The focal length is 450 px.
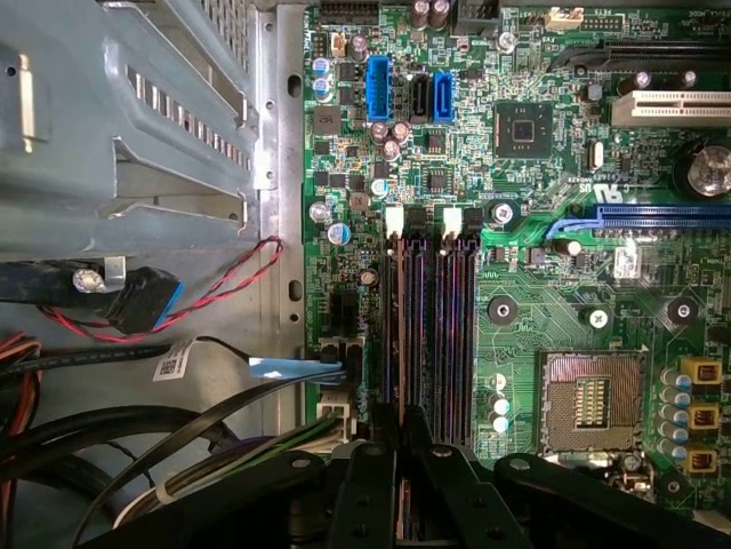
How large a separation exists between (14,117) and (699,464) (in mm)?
240

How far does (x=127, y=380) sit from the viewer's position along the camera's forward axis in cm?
19.3

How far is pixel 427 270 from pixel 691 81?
121 millimetres

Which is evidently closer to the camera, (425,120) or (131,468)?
(131,468)

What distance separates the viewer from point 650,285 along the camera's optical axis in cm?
18.3

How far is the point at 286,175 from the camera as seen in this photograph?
188mm

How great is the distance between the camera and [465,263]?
0.576 ft

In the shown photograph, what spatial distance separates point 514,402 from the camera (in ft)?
0.609

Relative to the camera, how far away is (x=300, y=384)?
0.623ft

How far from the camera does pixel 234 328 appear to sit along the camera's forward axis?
19.3cm

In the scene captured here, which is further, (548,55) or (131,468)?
(548,55)

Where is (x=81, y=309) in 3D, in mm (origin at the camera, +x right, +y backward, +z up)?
(-79, -125, -8)

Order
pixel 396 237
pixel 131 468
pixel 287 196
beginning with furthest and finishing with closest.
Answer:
pixel 287 196 → pixel 396 237 → pixel 131 468

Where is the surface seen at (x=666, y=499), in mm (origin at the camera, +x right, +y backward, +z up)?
(127, -189, -93)

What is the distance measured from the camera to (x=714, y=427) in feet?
0.590

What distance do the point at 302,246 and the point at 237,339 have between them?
49mm

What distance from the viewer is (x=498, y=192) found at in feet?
0.586

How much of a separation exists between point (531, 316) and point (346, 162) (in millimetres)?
96

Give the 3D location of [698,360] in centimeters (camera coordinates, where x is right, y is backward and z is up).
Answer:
(13.3, -17.9, -3.3)

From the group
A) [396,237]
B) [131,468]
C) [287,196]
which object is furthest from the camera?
[287,196]

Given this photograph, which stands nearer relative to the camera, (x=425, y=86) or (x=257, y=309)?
(x=425, y=86)

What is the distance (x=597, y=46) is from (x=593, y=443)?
0.157 m

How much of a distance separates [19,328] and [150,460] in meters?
0.103
